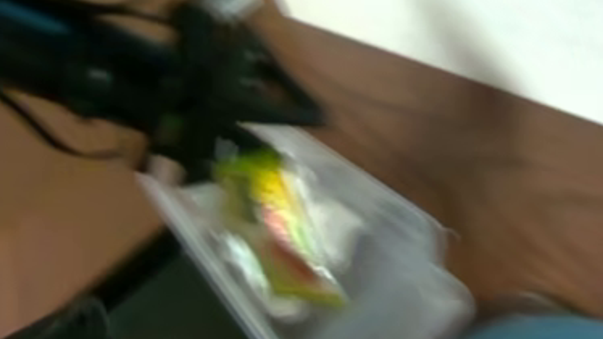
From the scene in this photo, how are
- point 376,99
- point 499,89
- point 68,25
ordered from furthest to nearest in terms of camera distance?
point 376,99 > point 499,89 > point 68,25

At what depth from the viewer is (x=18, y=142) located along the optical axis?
31.42 inches

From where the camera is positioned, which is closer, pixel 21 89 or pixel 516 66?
pixel 21 89

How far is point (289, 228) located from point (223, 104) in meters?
0.084

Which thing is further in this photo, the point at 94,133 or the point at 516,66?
the point at 94,133

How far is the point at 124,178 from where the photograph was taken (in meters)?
0.773

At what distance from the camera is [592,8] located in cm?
38.0

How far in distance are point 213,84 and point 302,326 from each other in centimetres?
23.7

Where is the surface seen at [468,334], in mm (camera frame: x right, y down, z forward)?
(122, 121, 375)

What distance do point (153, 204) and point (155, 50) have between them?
0.412m

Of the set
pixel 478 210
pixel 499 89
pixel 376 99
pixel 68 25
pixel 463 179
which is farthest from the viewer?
pixel 376 99

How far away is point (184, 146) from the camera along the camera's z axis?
0.319 metres

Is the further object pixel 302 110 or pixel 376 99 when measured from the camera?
pixel 376 99

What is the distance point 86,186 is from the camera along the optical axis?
804 mm

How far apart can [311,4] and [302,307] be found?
1.686 ft

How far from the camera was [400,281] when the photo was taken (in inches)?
17.02

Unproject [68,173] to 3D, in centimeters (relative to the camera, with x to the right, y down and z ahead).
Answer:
(-35.6, 0.5, 85.1)

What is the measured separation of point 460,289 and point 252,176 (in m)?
0.189

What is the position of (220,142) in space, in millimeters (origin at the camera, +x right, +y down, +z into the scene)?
(-53, -18, 357)

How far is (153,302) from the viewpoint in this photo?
0.556m

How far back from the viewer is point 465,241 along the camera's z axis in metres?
0.437

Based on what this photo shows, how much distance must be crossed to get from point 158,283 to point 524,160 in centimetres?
39.2

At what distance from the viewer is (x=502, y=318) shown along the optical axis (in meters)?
0.372
